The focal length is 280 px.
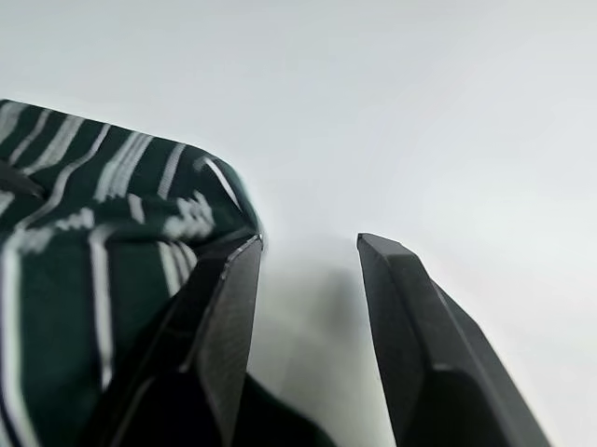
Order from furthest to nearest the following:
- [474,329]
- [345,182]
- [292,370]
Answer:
[345,182], [292,370], [474,329]

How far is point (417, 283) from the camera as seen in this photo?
0.210 ft

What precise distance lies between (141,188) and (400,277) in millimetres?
122

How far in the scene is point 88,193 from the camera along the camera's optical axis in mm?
129

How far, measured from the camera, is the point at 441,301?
6.1cm

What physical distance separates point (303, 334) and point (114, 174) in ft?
0.385

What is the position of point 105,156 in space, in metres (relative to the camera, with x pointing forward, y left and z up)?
(0.142, 0.097, 0.040)

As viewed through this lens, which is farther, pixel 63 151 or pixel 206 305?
pixel 63 151

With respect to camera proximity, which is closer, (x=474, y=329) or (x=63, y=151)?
(x=474, y=329)

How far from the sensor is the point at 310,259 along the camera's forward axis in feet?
0.355

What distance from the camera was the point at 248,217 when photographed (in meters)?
0.117

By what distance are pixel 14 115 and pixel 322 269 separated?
196 millimetres

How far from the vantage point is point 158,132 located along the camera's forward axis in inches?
5.67

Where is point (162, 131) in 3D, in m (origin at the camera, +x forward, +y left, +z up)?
(0.143, 0.070, 0.054)

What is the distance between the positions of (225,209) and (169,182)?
0.104 ft

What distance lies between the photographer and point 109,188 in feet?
0.431

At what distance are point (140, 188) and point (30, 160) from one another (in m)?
0.065

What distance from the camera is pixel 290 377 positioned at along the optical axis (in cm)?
8.8

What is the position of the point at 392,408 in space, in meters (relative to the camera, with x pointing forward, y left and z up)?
(0.066, -0.021, -0.040)

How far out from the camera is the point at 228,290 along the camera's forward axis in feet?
0.216

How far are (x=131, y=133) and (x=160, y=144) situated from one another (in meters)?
0.021

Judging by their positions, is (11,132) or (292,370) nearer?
(292,370)

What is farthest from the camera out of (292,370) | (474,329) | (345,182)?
(345,182)
